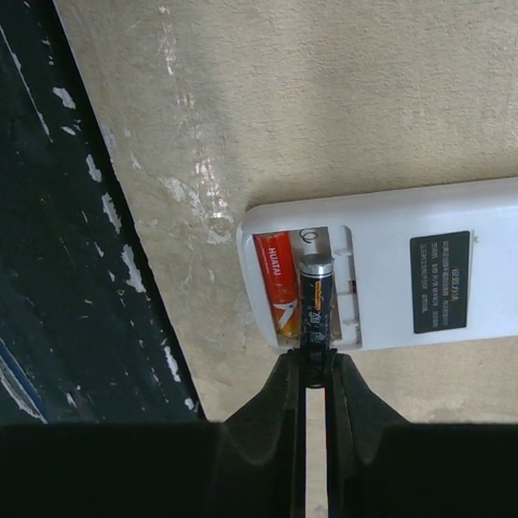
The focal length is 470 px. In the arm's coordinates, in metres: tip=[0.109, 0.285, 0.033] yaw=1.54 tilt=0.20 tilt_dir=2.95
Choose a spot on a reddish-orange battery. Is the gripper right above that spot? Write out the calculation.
Reddish-orange battery: at (272, 243)
Where the gripper would land: (316, 303)
Offset right in the image ≈ -0.013 m
Offset up in the image ≈ 0.035 m
Image right, in the arm's axes = (cos(yaw), sin(yaw)) = (cos(1.54), sin(1.54)) = (0.031, 1.000)
Image up, in the arm's axes = (-sin(yaw), cos(yaw)) = (-1.000, 0.031)
Move = offset right × image right + offset up × image up = -0.013 × (0.031, 1.000) + 0.035 × (-1.000, 0.031) = (-0.035, -0.012) m
Goal = tip + move = (0.109, 0.285) + (-0.035, -0.012) = (0.074, 0.273) m
Length of the move = √((-0.035)² + (-0.012)²) = 0.037 m
Lined up (within 0.02 m)? 0.037 ≥ 0.02, so no
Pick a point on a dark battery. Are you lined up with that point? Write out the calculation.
Dark battery: at (316, 263)
Where the gripper would land: (316, 303)
Offset right in the image ≈ -0.001 m
Offset up in the image ≈ 0.030 m
Image right, in the arm's axes = (cos(yaw), sin(yaw)) = (cos(1.54), sin(1.54)) = (0.031, 1.000)
Image up, in the arm's axes = (-sin(yaw), cos(yaw)) = (-1.000, 0.031)
Move = offset right × image right + offset up × image up = -0.001 × (0.031, 1.000) + 0.030 × (-1.000, 0.031) = (-0.030, 0.000) m
Goal = tip + move = (0.109, 0.285) + (-0.030, 0.000) = (0.079, 0.285) m
Length of the move = √((-0.030)² + 0.000²) = 0.030 m
Lined up (within 0.02 m)? 0.030 ≥ 0.02, so no
